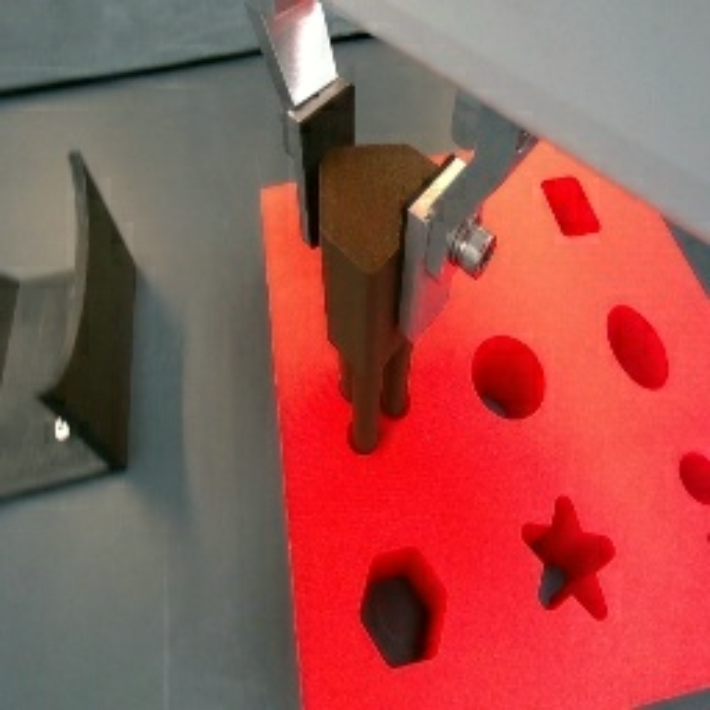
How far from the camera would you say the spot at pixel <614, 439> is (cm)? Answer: 20 centimetres
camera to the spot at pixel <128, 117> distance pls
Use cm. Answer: 37 centimetres
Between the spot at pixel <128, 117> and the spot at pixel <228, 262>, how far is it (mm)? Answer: 161 millimetres
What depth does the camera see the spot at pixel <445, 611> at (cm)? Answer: 17 centimetres
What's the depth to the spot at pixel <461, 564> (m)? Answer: 0.18 metres
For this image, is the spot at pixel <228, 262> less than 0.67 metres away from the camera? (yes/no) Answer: yes
